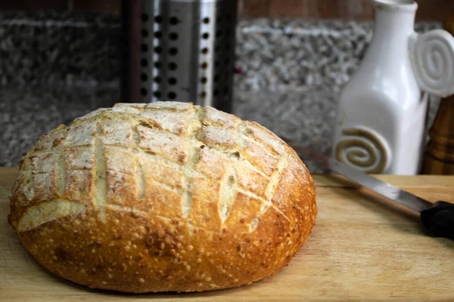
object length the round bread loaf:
22.5 cm
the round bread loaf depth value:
67.3 cm
